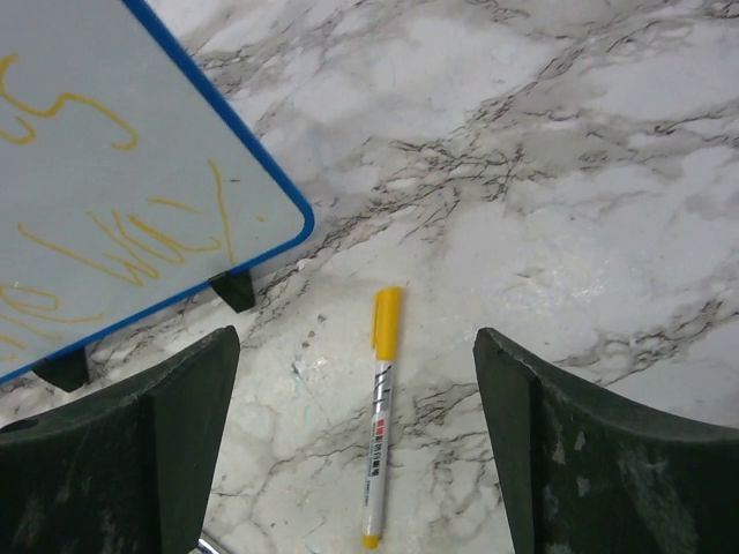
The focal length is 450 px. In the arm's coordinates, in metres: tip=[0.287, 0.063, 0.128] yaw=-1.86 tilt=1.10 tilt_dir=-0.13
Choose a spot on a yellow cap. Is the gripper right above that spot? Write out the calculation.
Yellow cap: at (386, 326)
Going straight down, the gripper lands at: (423, 353)
Gap right in the image ≈ -0.020 m
Gap up in the image ≈ 0.016 m
Image right, in the arm's axes = (cos(yaw), sin(yaw)) = (cos(-1.86), sin(-1.86)) = (-0.285, -0.958)
Image up, in the arm's axes = (-sin(yaw), cos(yaw)) = (0.958, -0.285)
Move = gap right × image right + gap up × image up = -0.020 × (-0.285, -0.958) + 0.016 × (0.958, -0.285) = (0.021, 0.015) m
Goal = tip + move = (0.287, 0.063) + (0.021, 0.015) = (0.308, 0.078) m
Length of the move = √(0.021² + 0.015²) = 0.026 m
Lined up (within 0.02 m)? 0.026 ≥ 0.02, so no
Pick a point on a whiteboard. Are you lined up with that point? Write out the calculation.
Whiteboard: at (140, 189)
Going straight down, the gripper lands at: (423, 353)
Gap right in the image ≈ -0.116 m
Gap up in the image ≈ 0.076 m
Image right, in the arm's axes = (cos(yaw), sin(yaw)) = (cos(-1.86), sin(-1.86)) = (-0.285, -0.958)
Image up, in the arm's axes = (-sin(yaw), cos(yaw)) = (0.958, -0.285)
Move = gap right × image right + gap up × image up = -0.116 × (-0.285, -0.958) + 0.076 × (0.958, -0.285) = (0.106, 0.089) m
Goal = tip + move = (0.287, 0.063) + (0.106, 0.089) = (0.393, 0.152) m
Length of the move = √(0.106² + 0.089²) = 0.138 m
Lined up (within 0.02 m)? 0.138 ≥ 0.02, so no
